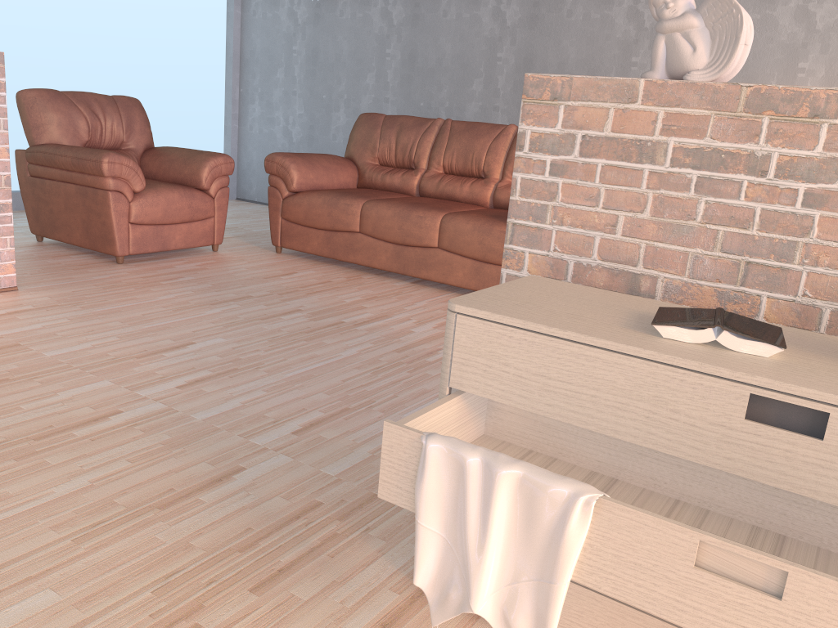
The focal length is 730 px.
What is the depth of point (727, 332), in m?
1.233
